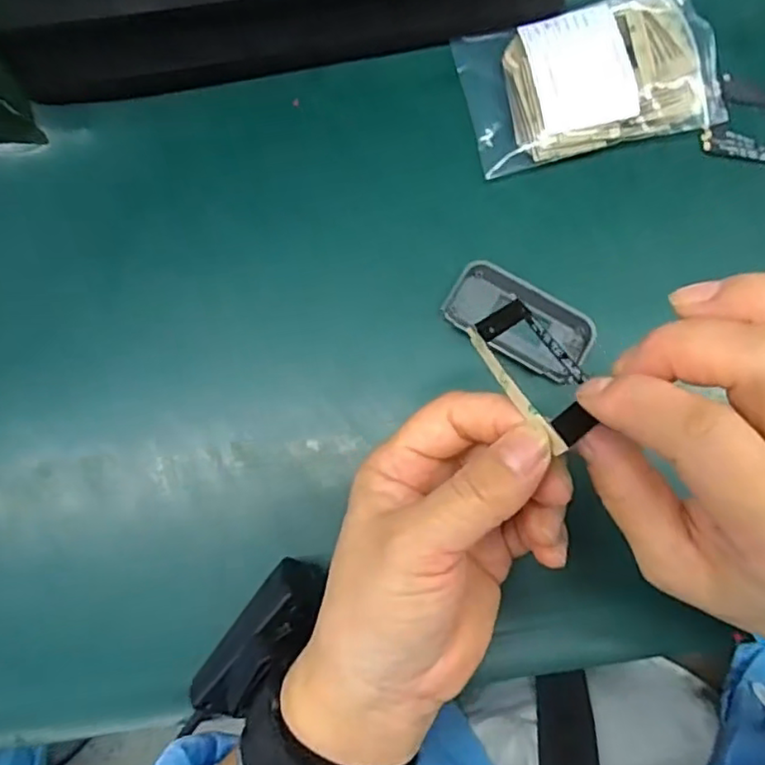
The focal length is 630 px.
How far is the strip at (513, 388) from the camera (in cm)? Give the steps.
Edges: (467, 330), (563, 453)
True size ≈ 5.3 cm
Size in pixels = sqrt((563 - 467)^2 + (453 - 330)^2) = 156 px
Distance = focal length * true size / size in pixels = 630 * 5.3 / 156 = 21.4 cm
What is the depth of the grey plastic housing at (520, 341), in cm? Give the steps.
Edges: (455, 282), (586, 358)
True size ≈ 7.9 cm
Size in pixels = sqrt((586 - 455)^2 + (358 - 282)^2) = 151 px
Distance = focal length * true size / size in pixels = 630 * 7.9 / 151 = 33.0 cm
